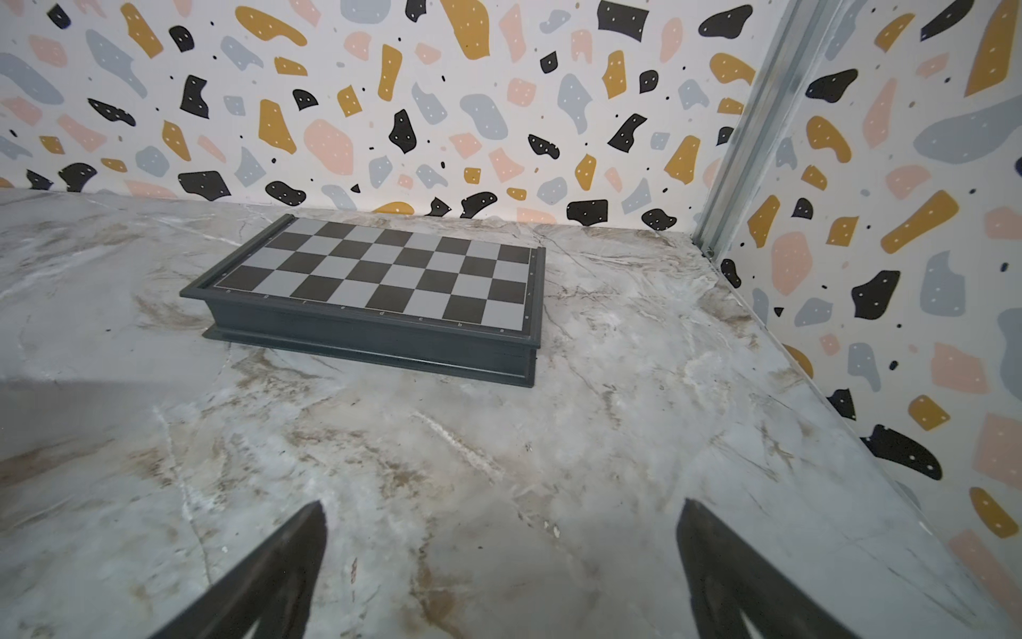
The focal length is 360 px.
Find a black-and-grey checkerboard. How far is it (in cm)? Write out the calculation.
Position in the image: (331, 262)
Opposite edges: (254, 252), (526, 290)
Size in the image = sqrt((526 - 254)^2 + (290 - 252)^2) = 275 px
True size: about 22.0 cm
Depth = focal length * true size / size in the image = 360 * 22.0 / 275 = 28.8 cm
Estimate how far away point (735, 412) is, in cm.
24.9
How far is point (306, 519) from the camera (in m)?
0.087
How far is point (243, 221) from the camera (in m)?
0.396
